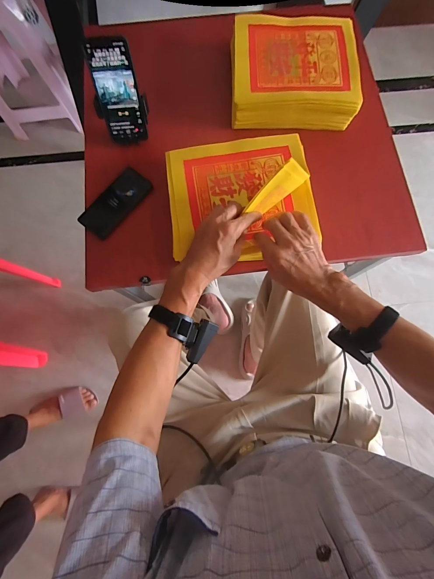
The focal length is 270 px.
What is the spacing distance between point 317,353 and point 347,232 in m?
0.260

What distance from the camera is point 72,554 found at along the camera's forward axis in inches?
8.75

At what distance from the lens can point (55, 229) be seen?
118.0cm

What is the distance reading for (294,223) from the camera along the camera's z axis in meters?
0.422

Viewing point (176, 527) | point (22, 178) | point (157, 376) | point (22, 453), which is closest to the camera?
point (176, 527)

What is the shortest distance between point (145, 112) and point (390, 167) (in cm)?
53.5

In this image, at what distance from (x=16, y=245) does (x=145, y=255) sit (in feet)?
2.907

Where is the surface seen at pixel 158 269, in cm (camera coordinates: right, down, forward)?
(-11.7, -4.0, 54.4)

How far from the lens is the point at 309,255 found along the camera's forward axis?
0.414 metres

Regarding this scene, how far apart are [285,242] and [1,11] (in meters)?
1.165

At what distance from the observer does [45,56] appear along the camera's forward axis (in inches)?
37.47

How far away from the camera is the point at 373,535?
0.703 feet

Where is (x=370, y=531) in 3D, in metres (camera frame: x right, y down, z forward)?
(0.124, 0.196, 0.219)

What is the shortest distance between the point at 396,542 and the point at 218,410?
33.0cm

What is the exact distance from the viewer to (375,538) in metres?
0.212

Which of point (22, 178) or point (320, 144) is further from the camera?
point (22, 178)

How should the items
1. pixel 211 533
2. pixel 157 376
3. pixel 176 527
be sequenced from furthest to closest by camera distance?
pixel 157 376 > pixel 176 527 > pixel 211 533

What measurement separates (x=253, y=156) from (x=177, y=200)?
17.4 cm

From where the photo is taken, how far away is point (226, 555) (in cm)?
21.9

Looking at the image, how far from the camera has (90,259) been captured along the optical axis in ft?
1.789

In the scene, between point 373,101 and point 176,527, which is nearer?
point 176,527

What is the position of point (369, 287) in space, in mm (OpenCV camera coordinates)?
(621, -10, 1100)

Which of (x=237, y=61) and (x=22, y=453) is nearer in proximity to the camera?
(x=237, y=61)
